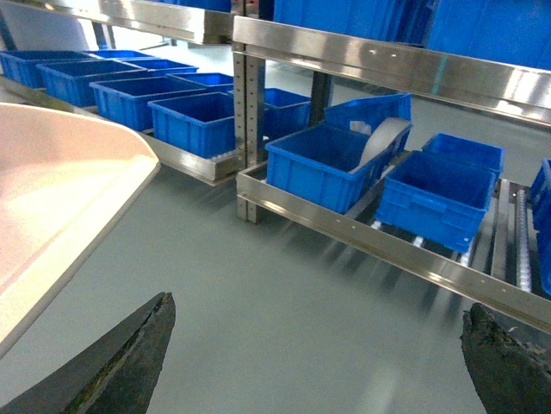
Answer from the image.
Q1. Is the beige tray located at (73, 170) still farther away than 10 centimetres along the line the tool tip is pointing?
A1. yep

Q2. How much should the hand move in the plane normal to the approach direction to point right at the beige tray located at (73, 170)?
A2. 18.0 centimetres to the left; 3.9 centimetres down

